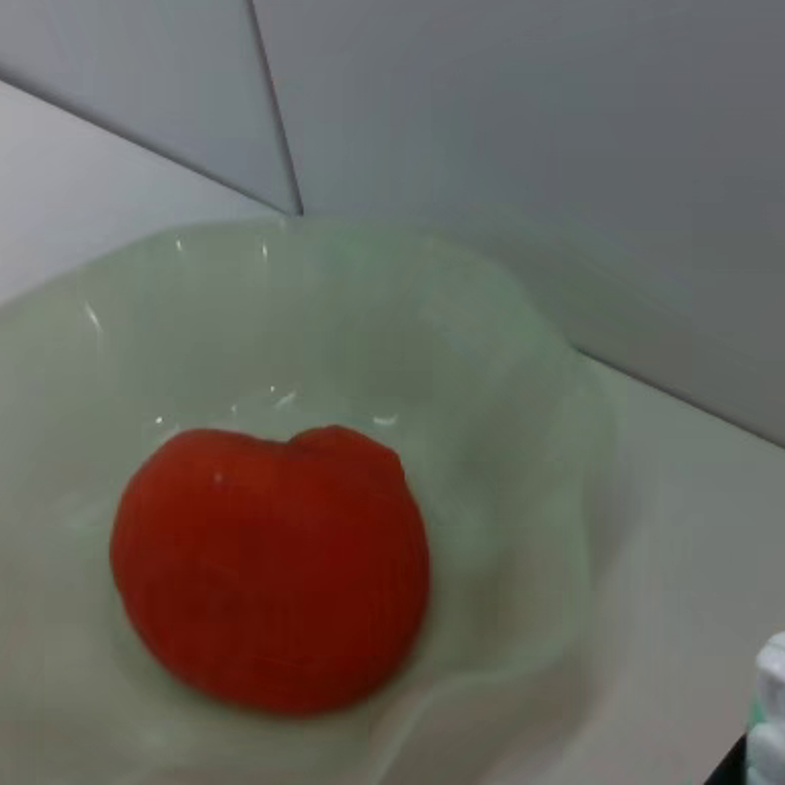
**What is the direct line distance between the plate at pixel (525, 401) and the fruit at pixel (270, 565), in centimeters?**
about 9.9 centimeters

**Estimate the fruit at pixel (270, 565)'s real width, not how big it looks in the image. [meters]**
about 0.086 meters

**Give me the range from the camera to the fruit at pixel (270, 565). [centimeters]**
about 31.9 centimeters

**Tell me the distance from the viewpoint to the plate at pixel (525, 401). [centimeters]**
about 38.5 centimeters

